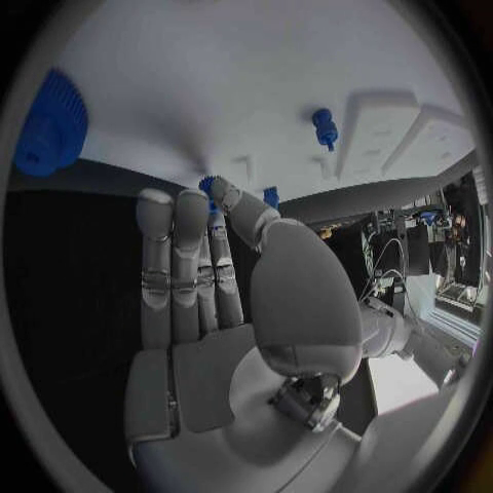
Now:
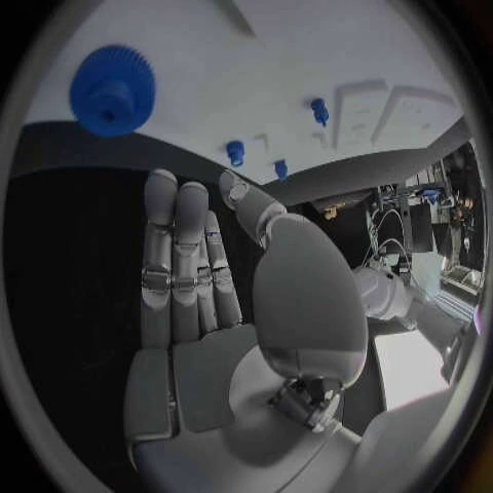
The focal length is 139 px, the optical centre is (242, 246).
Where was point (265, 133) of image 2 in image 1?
[248, 154]
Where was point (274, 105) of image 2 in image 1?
[258, 116]
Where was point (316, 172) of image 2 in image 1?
[313, 199]
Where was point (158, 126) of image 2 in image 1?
[106, 150]
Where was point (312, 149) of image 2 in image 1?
[310, 176]
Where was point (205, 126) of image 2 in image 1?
[165, 147]
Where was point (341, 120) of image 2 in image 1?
[351, 143]
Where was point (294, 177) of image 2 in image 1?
[286, 204]
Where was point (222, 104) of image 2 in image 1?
[179, 116]
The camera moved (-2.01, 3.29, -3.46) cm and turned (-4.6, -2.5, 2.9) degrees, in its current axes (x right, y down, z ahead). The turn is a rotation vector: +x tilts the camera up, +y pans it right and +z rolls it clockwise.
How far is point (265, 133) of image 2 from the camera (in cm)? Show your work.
Match in image 1: (248, 154)
Lens distortion: too large to triangulate
Depth ≈ 13.8 cm
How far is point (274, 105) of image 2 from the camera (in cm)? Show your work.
Match in image 1: (258, 116)
Lens distortion: too large to triangulate
Depth ≈ 10.0 cm
